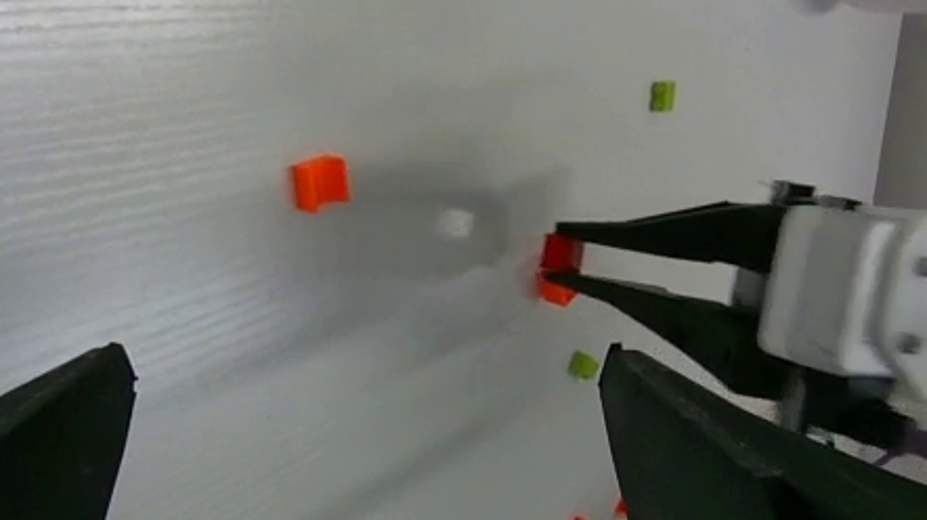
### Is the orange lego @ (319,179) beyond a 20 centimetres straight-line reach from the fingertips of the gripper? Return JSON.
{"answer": false}

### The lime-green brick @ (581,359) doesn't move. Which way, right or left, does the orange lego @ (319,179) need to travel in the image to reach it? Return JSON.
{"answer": "right"}

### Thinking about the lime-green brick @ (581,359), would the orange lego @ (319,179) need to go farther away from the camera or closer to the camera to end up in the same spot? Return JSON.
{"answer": "farther"}

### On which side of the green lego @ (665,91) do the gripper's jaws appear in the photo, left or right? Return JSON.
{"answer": "left"}

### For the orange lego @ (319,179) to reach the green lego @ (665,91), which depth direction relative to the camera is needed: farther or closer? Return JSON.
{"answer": "farther"}

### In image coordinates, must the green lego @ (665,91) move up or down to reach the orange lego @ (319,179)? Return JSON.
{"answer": "down"}

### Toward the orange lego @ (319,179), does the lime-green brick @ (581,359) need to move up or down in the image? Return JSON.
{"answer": "up"}

